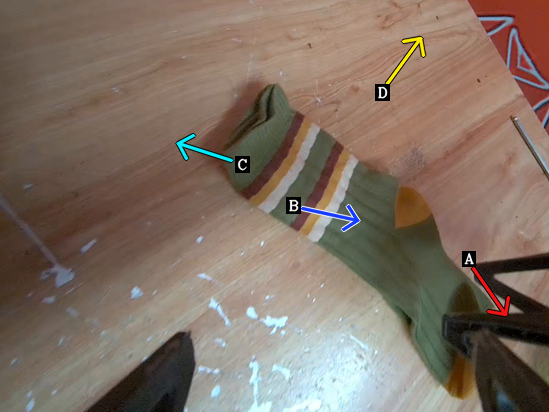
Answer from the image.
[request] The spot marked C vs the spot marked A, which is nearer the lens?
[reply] spot marked A
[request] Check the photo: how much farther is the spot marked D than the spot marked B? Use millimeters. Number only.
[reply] 74
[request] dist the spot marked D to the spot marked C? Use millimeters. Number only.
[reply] 309
